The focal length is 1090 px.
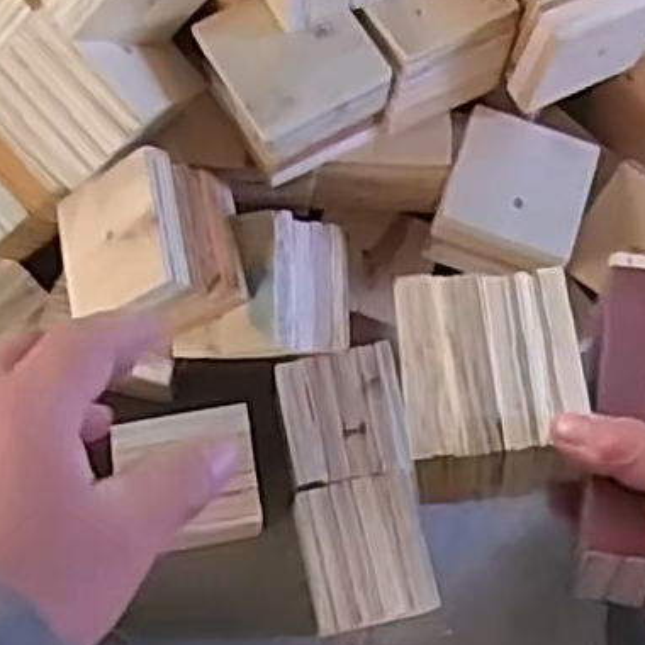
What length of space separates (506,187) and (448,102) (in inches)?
2.79

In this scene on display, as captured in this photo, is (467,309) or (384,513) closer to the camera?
(467,309)

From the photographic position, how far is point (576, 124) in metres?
0.85

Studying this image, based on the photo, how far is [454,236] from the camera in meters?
0.75

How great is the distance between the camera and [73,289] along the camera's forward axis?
0.72 m

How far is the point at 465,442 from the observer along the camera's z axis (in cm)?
48.1

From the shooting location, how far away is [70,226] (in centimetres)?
72.5

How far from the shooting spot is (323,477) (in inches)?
29.52

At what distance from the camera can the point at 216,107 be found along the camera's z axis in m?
0.75

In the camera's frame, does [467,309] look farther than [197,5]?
No

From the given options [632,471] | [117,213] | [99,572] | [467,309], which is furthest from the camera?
[117,213]

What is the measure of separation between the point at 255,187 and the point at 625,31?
26.9 centimetres

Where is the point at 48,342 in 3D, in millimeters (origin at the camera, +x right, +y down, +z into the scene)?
(-95, 7, 377)

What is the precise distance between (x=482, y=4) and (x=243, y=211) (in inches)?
8.29

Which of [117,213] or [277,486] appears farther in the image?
[277,486]

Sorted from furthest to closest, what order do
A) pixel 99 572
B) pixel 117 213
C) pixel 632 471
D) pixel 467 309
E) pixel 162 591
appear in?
1. pixel 162 591
2. pixel 117 213
3. pixel 467 309
4. pixel 632 471
5. pixel 99 572

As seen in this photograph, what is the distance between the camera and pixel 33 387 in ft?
1.16

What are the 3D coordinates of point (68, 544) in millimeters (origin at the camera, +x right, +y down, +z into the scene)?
(-75, 65, 327)

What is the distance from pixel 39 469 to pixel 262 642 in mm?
485

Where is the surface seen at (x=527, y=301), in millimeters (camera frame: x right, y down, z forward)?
(94, -10, 503)

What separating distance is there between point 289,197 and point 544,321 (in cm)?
31.5

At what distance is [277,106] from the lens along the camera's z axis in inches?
26.24

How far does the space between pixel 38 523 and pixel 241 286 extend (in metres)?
0.39
